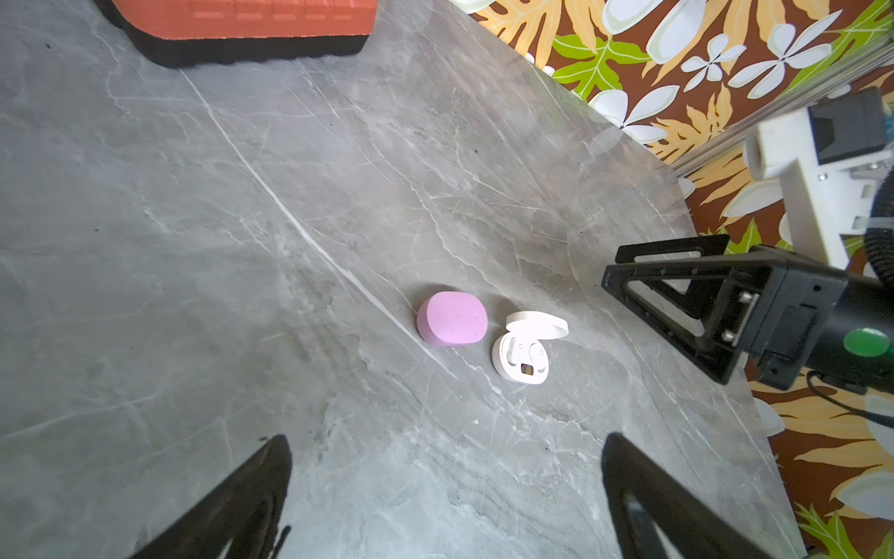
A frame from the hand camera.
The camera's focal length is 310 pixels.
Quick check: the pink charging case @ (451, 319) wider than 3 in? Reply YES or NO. NO.
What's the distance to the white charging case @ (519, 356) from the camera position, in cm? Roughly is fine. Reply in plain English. Along the camera's viewing axis, the white charging case @ (519, 356) is 28 cm out.
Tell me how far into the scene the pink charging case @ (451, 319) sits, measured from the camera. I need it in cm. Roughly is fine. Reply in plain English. Relative to the camera, the pink charging case @ (451, 319) sits at a depth of 25 cm.
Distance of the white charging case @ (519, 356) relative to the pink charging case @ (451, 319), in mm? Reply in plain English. The segment joining the pink charging case @ (451, 319) and the white charging case @ (519, 356) has a length of 79 mm.
